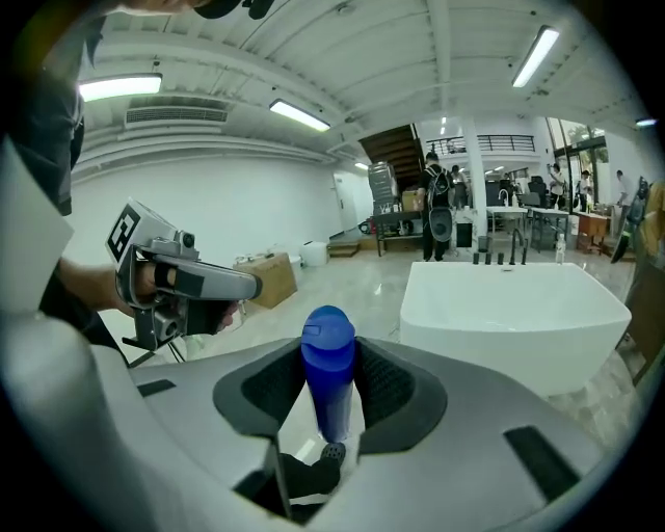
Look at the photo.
Question: From where the camera stands, is the point at <409, 256> or the point at <270, 266> closer?
Answer: The point at <270, 266>

Question: From where the camera stands, is the point at <329, 169> or the point at <403, 244> closer?
Answer: The point at <403, 244>

Question: From where the camera stands, is the point at <451, 312> or the point at <353, 127> closer?
Answer: The point at <451, 312>

Question: Checking: how far is the point at <253, 147> from the point at <403, 244>? Round it. Spell it out.
Answer: Three hundred fifty-five centimetres

Question: The point at <253, 147> — depth? Round it. Spell it out.
Answer: Two hundred eighteen centimetres

Question: What distance separates the point at <270, 266> from the point at <409, 256>? Round it. Spell it out.
Answer: Two hundred fifty-three centimetres

